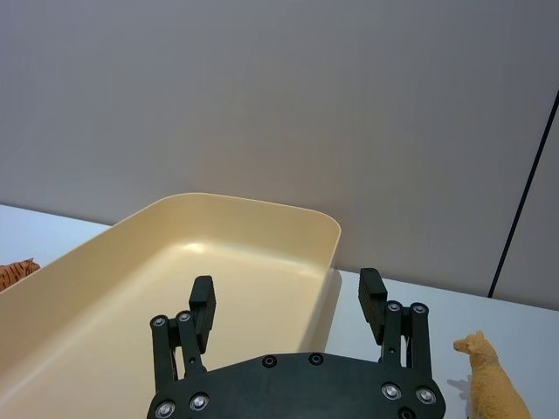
Checking: how far is the box seen at x=253, y=206 from the tan-yellow animal seen at x=493, y=388? No need to be exact. Use a full sentence.
As the crow flies, the box seen at x=253, y=206 to the tan-yellow animal seen at x=493, y=388 is 311 mm.
Checking: how far is the surface at x=262, y=83 from the surface at x=25, y=251? No need to be exact. Use a full sentence.
As the crow flies, the surface at x=262, y=83 to the surface at x=25, y=251 is 415 mm.
Checking: how far is the surface at x=472, y=40 from the surface at x=286, y=233? No need to be exact. Use a full sentence.
As the crow flies, the surface at x=472, y=40 to the surface at x=286, y=233 is 286 mm.
